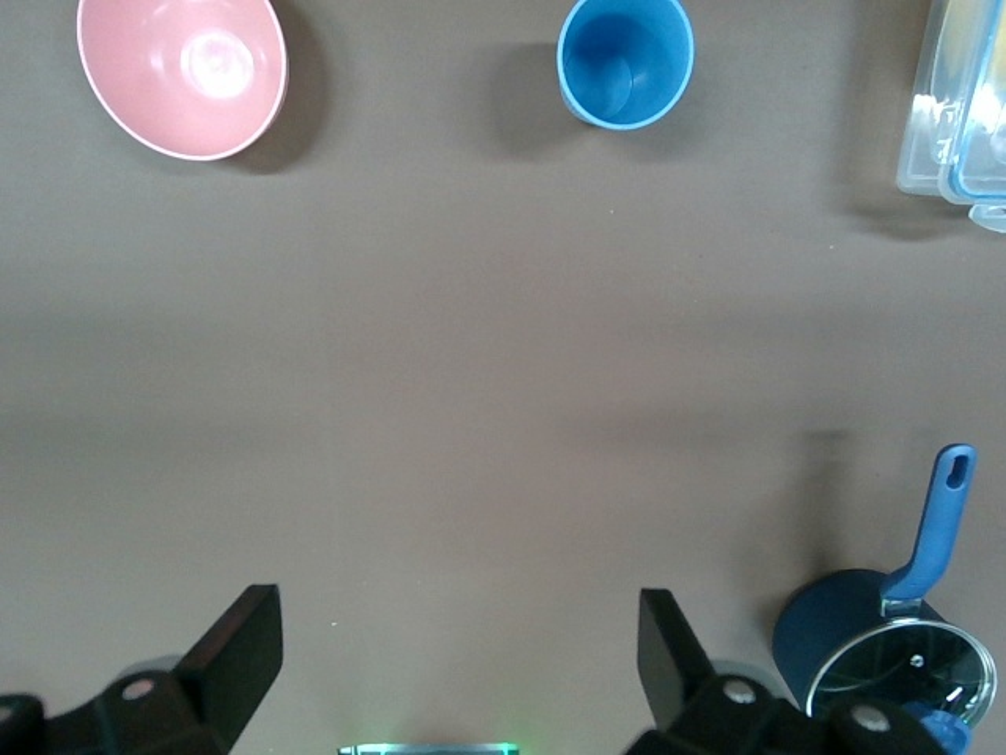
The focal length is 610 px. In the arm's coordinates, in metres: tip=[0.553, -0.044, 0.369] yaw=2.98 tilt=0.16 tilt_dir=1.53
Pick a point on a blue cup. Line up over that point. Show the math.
Blue cup: pixel (626, 51)
Spot straight below the gripper: (481, 329)
Error right in the picture ≈ 0.111 m
Error up in the picture ≈ 0.212 m
Picture right, in the arm's axes = (cos(yaw), sin(yaw)) = (cos(2.98), sin(2.98)) = (-0.987, 0.161)
Picture up, in the arm's axes = (-sin(yaw), cos(yaw)) = (-0.161, -0.987)
Move = error right · picture right + error up · picture up = 0.111 · (-0.987, 0.161) + 0.212 · (-0.161, -0.987) = (-0.144, -0.191) m
New position = tip + move = (0.553, -0.044) + (-0.144, -0.191) = (0.409, -0.235) m
Distance to move = √((-0.144)² + (-0.191)²) = 0.239 m
Lined up already (within 0.02 m)? 0.239 ≥ 0.02, so no
